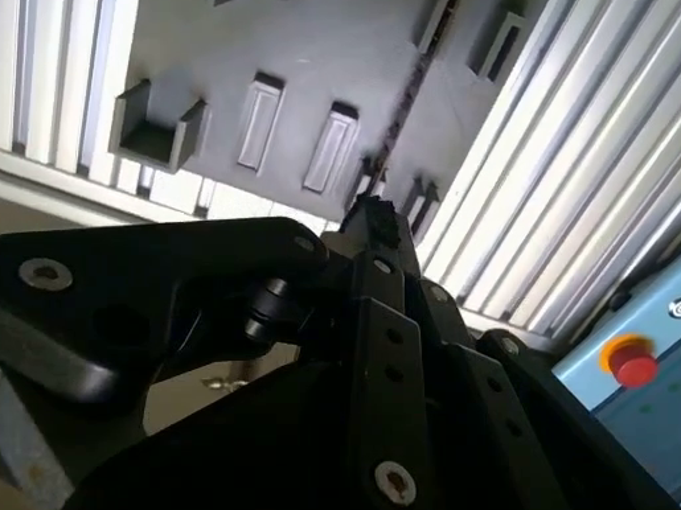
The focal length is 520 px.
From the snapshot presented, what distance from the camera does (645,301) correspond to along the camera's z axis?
34.1 centimetres

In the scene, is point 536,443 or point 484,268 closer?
point 536,443

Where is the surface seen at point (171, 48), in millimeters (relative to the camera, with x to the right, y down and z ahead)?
(-96, -117, 298)

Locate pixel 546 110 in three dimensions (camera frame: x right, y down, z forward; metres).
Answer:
(0.126, -0.089, 0.315)

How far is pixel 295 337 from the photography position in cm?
10.8

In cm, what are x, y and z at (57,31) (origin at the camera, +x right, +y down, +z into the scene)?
(-16.1, -12.8, 30.1)

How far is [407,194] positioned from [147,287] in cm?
26.9

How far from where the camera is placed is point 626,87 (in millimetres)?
306

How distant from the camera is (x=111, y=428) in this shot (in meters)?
0.068

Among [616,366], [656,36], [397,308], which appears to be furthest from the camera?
[616,366]

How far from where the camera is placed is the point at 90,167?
13.58 inches

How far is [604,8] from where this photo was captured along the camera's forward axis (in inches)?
11.19

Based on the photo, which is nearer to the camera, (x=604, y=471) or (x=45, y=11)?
(x=604, y=471)

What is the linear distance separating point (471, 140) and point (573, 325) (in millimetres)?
180

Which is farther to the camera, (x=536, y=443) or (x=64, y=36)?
(x=64, y=36)

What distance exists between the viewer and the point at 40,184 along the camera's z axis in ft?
1.176

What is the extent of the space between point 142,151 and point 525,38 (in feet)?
0.713

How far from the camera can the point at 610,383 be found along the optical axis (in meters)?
0.374

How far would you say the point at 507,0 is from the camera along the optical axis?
0.912 ft

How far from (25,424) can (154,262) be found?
2.9cm

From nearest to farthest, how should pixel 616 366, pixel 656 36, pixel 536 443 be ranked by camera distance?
pixel 536 443
pixel 656 36
pixel 616 366

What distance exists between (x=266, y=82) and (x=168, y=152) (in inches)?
2.73

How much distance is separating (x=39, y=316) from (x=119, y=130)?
0.810 ft
